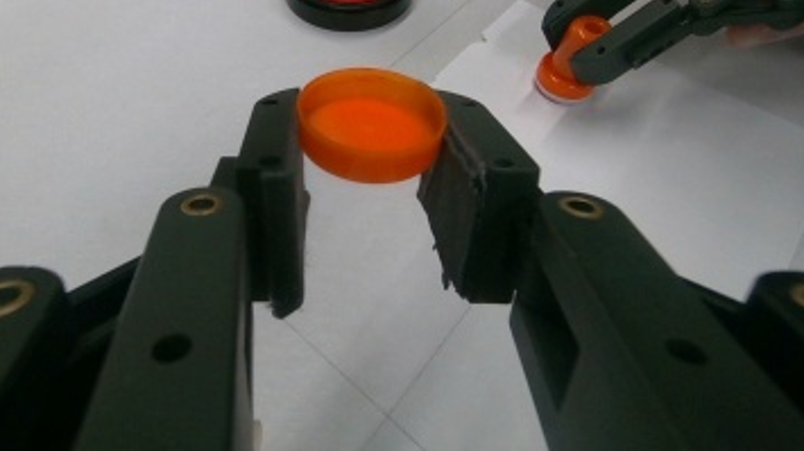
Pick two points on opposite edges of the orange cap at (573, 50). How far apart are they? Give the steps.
Real span ≈ 3.5 cm
Edges: (559, 100), (583, 17)
Apparent span = sqrt((583 - 559)^2 + (100 - 17)^2) = 86 px
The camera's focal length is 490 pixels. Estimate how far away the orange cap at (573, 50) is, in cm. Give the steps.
Depth = focal length * real span / apparent span = 490 * 3.5 / 86 = 19.9 cm
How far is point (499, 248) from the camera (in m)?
0.087
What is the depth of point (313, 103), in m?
0.111
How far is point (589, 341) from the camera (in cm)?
6.0
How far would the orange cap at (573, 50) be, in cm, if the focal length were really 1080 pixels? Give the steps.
Depth = focal length * real span / apparent span = 1080 * 3.5 / 86 = 44.0 cm
